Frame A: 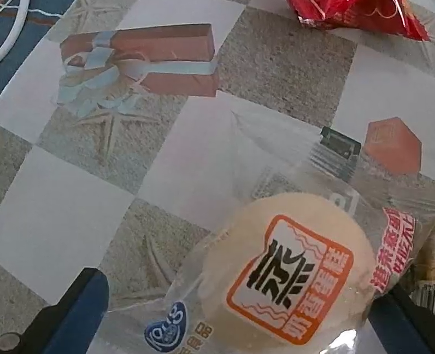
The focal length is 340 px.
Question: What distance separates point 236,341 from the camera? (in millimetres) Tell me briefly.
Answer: Depth: 81 mm.

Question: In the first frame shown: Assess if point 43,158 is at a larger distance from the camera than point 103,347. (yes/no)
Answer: Yes

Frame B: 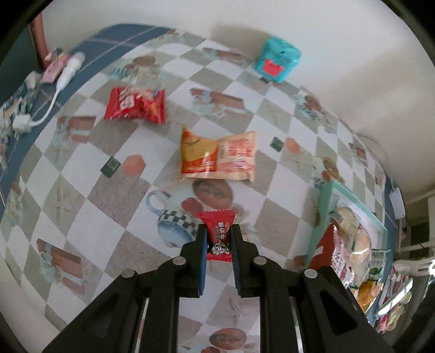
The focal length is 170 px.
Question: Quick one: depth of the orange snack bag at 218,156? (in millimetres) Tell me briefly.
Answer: I'd estimate 176 mm.

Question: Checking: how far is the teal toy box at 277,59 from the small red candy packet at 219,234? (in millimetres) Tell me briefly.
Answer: It's about 342 mm.

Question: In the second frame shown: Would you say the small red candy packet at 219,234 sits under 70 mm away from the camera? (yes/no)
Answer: No

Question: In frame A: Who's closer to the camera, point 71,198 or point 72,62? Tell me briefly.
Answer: Point 71,198 sits closer.

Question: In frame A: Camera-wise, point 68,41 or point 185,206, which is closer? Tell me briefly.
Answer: Closer: point 185,206

